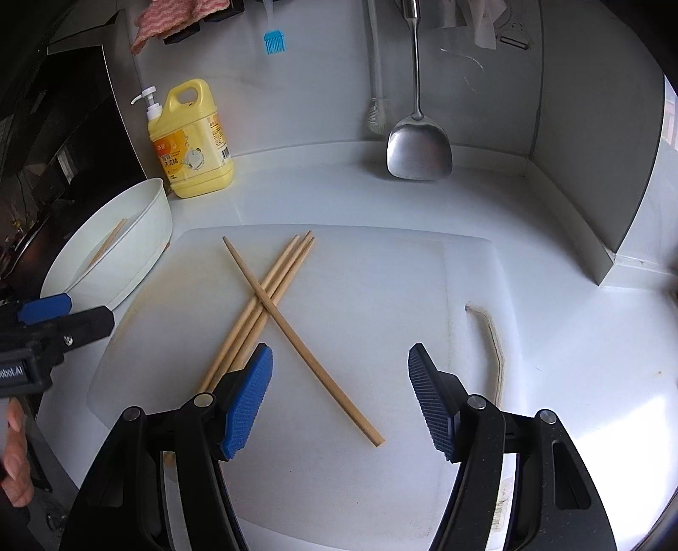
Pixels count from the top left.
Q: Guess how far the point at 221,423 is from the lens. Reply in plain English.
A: 6.8 cm, roughly.
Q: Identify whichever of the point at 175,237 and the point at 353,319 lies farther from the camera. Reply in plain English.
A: The point at 175,237.
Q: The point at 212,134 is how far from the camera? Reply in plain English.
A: The camera is 34.1 cm from the point at 212,134.
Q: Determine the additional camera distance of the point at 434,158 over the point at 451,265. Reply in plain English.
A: Depth difference is 9.7 cm.
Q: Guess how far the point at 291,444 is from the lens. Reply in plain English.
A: I'd say 14.0 cm.
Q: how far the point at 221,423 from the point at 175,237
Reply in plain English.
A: Approximately 36.5 cm.
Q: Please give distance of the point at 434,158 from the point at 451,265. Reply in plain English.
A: Around 19.3 cm, point to point.
